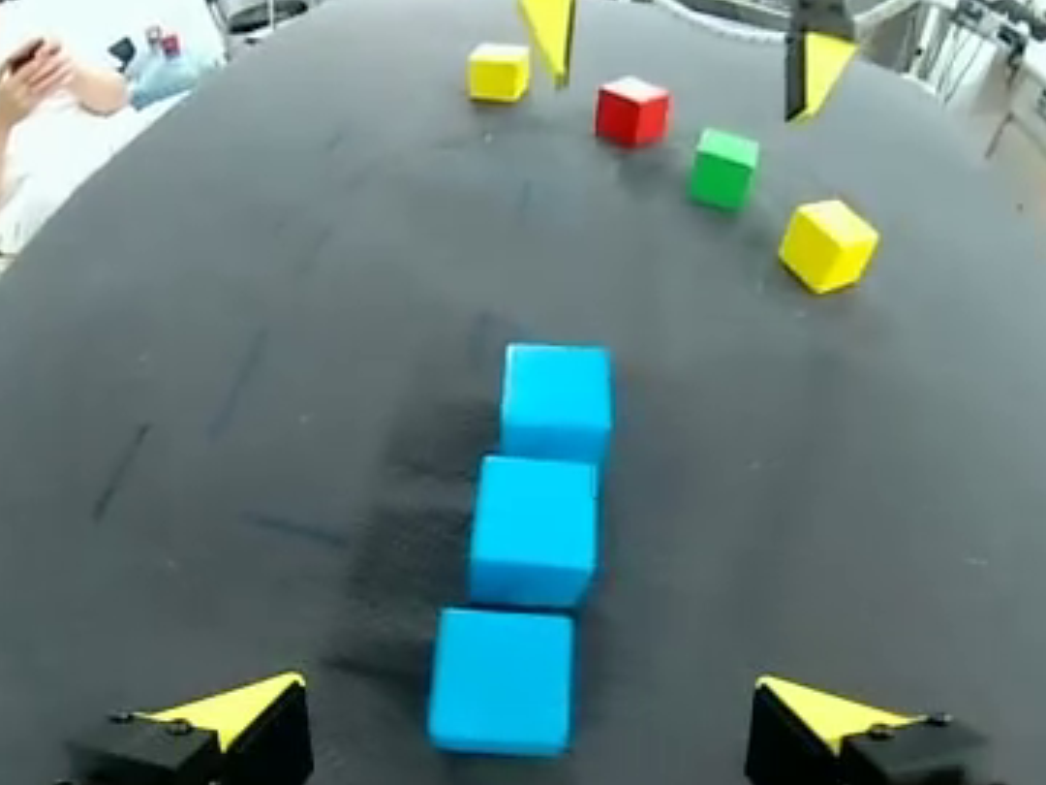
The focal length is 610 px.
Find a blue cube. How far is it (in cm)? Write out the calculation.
Position in the image: (504, 661)
Endpoints: (434, 678), (570, 688)
Span in the image = √((570 - 434)² + (688 - 678)²) = 136 px
Physical span ≈ 3.0 cm
Distance = focal length · physical span / span in the image = 610 · 3.0 / 136 = 13.5 cm
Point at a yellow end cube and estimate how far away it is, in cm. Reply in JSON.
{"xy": [832, 245], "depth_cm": 23.1}
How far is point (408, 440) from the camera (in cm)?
19.9
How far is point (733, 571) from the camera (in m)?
0.178
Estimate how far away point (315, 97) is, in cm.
34.5
